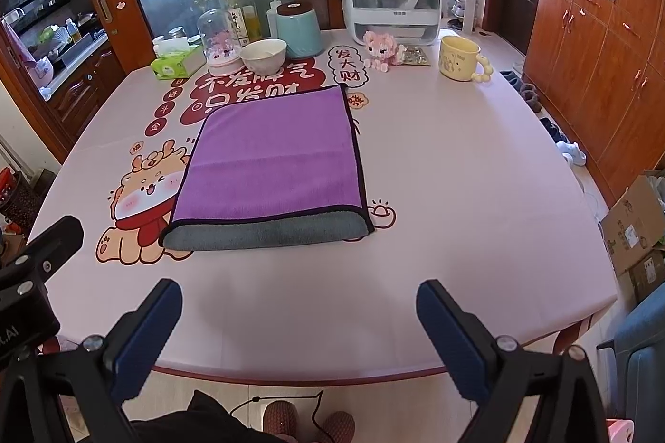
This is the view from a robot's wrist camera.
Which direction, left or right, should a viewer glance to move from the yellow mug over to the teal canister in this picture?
left
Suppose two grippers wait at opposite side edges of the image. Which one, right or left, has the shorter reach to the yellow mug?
right
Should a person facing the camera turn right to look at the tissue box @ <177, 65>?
yes
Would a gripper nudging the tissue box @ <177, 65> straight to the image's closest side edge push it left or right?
left
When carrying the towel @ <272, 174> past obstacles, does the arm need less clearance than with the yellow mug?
no
